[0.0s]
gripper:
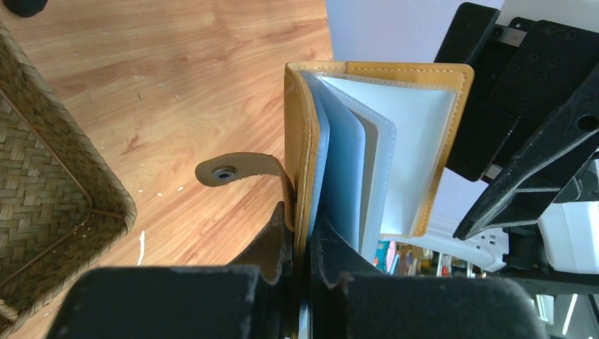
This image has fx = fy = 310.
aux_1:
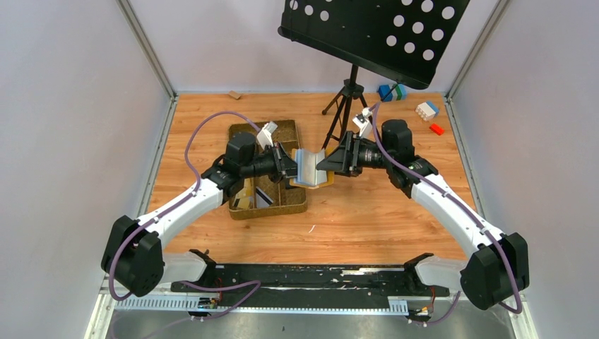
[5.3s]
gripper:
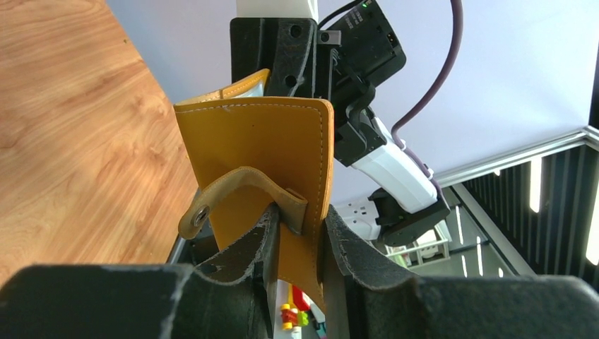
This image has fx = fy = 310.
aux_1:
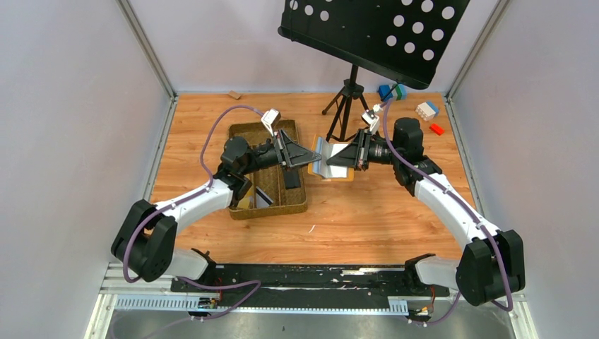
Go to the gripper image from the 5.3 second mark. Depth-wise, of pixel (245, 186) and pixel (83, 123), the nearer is pixel (245, 186).
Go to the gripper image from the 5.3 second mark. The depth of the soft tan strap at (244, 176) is 14.5 cm.
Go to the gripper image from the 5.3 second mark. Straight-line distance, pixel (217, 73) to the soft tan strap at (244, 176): 59.0 cm.
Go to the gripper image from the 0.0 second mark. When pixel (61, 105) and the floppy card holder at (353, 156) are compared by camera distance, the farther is pixel (61, 105).
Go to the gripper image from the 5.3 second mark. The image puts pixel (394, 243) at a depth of 51.9 cm.
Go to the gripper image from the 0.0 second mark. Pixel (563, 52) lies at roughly 16.4 cm from the camera.
